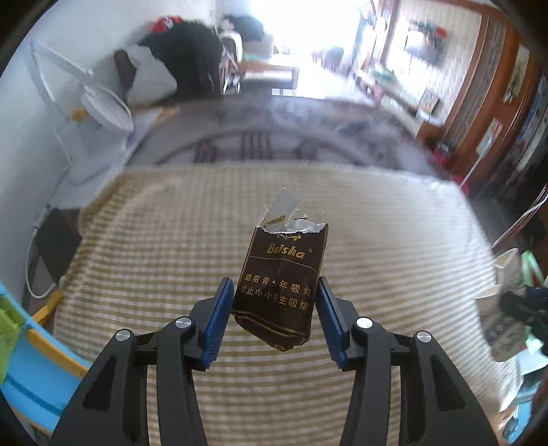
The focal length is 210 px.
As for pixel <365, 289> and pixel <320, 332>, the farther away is pixel <365, 289>.
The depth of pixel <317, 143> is 360 millimetres.
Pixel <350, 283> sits 215 millimetres from the camera.
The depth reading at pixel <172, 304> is 186 millimetres.
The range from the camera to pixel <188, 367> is 59 millimetres.
